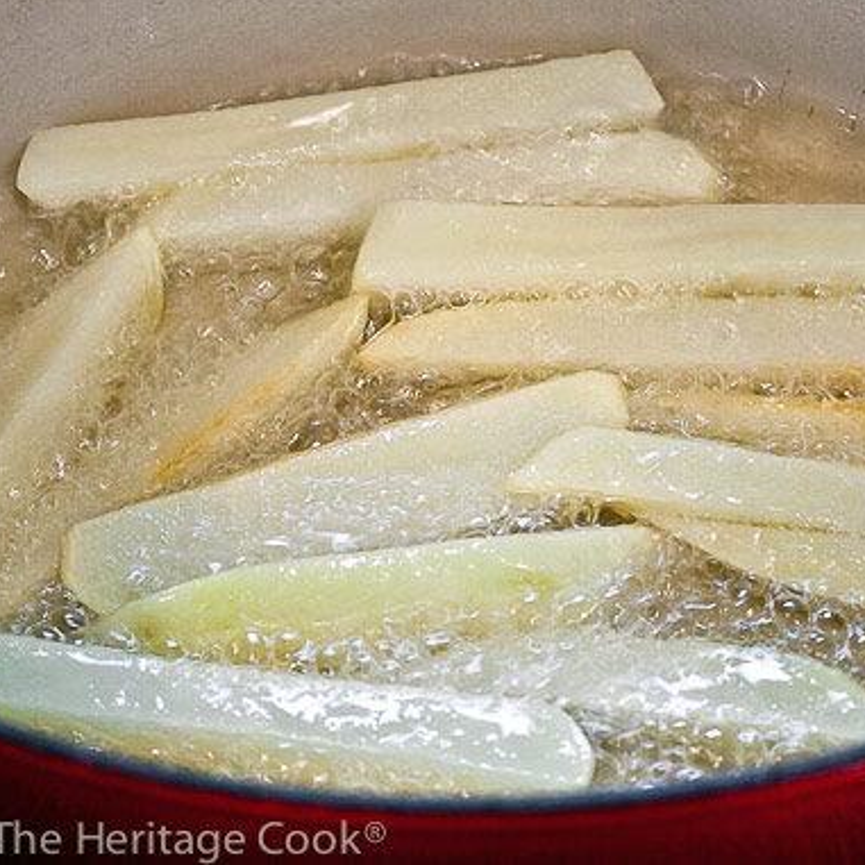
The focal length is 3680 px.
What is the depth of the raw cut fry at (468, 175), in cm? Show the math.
Endpoints: (150, 226), (710, 157)
Real size ~ 8.7 cm
Size in the image = sqrt((710 - 150)**2 + (226 - 157)**2) = 564 px
Depth = focal length * real size / size in the image = 3680 * 8.7 / 564 = 56.8 cm
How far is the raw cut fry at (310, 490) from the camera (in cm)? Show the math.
Endpoints: (60, 579), (628, 422)
Real size ~ 8.3 cm
Size in the image = sqrt((628 - 60)**2 + (579 - 422)**2) = 589 px
Depth = focal length * real size / size in the image = 3680 * 8.3 / 589 = 51.9 cm
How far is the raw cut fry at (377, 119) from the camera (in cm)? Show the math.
Endpoints: (15, 172), (654, 83)
Real size ~ 10.1 cm
Size in the image = sqrt((654 - 15)**2 + (172 - 83)**2) = 645 px
Depth = focal length * real size / size in the image = 3680 * 10.1 / 645 = 57.6 cm
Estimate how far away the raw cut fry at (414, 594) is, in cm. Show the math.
Endpoints: (107, 636), (654, 562)
Real size ~ 7.6 cm
Size in the image = sqrt((654 - 107)**2 + (636 - 562)**2) = 552 px
Depth = focal length * real size / size in the image = 3680 * 7.6 / 552 = 50.7 cm
